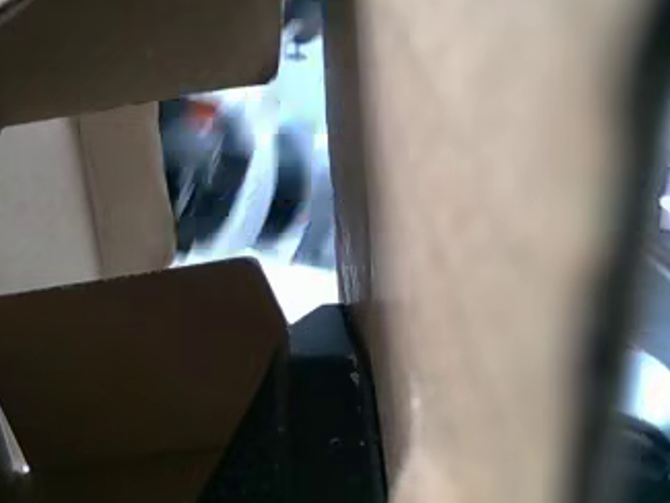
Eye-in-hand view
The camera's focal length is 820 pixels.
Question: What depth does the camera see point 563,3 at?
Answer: Approx. 5.1 cm

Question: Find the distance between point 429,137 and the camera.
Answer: Approx. 6.2 cm

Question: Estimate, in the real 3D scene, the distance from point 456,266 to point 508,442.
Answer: Approx. 1.3 cm

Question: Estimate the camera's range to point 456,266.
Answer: Approx. 5.9 cm

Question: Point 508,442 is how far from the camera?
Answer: Approx. 5.4 cm

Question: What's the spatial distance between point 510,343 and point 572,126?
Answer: Approx. 1.4 cm

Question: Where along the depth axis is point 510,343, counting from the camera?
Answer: Approx. 5.4 cm

